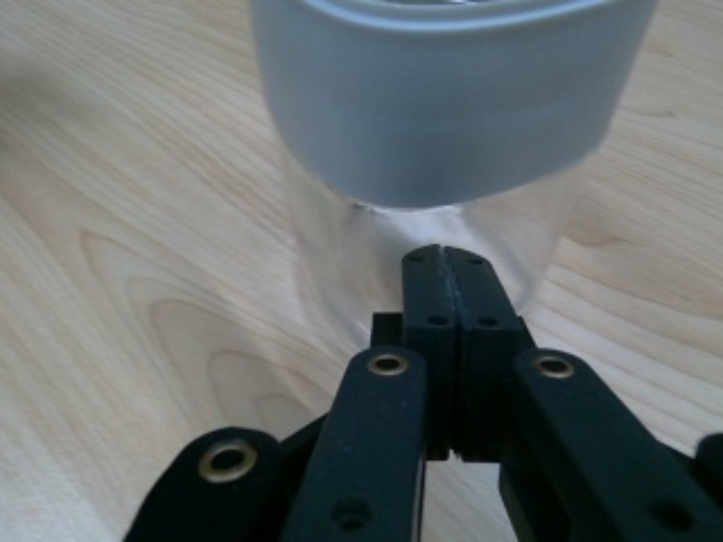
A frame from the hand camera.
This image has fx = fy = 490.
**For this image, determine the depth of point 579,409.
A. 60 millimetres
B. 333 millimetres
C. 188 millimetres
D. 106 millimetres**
A.

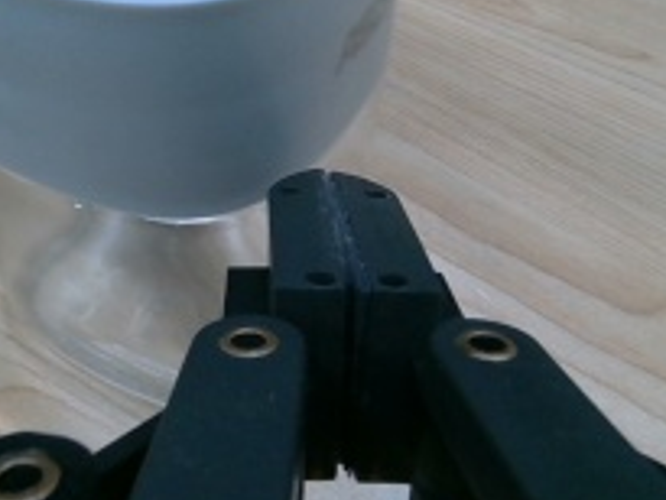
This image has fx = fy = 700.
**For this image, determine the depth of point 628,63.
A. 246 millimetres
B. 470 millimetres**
A.

